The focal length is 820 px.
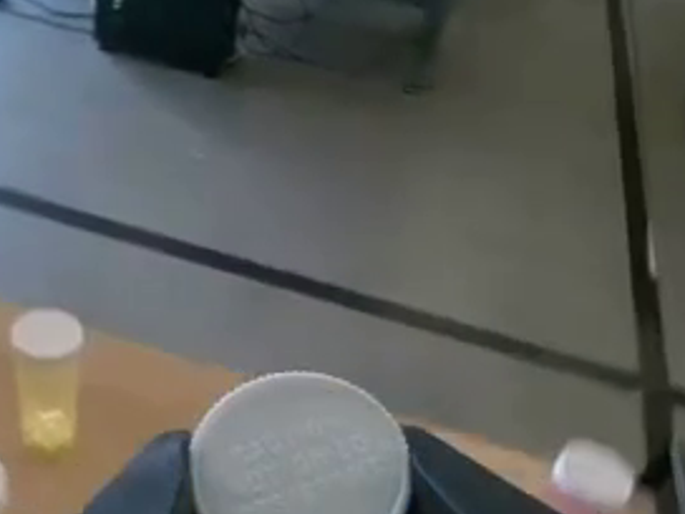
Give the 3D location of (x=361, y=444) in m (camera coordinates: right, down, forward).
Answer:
(0.002, 0.022, 0.095)

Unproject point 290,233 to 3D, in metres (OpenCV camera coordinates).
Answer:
(-0.145, -0.062, 2.201)

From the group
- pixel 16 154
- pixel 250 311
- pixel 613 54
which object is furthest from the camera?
pixel 613 54

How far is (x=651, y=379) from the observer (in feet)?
6.803

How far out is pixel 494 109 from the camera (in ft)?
10.116

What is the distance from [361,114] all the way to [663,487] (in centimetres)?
250.8

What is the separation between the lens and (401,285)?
2124mm

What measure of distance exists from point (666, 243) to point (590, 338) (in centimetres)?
63.5

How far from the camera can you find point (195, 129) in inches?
98.80

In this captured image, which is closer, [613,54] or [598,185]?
[598,185]

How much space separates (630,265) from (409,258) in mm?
678

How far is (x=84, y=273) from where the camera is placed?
187.8 centimetres

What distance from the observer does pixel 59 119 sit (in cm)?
239.6

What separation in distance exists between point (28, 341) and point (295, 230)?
6.301 feet

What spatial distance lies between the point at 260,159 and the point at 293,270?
1.690ft

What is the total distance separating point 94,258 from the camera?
1927mm

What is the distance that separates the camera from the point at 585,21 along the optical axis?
3997 mm

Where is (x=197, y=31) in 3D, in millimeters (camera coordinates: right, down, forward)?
(-494, -754, 2760)

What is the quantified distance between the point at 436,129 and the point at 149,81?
974 mm

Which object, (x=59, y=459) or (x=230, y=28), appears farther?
(x=230, y=28)

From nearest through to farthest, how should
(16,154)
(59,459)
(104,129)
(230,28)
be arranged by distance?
1. (59,459)
2. (16,154)
3. (104,129)
4. (230,28)

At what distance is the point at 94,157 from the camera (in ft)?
7.467

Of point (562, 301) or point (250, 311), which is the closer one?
point (250, 311)
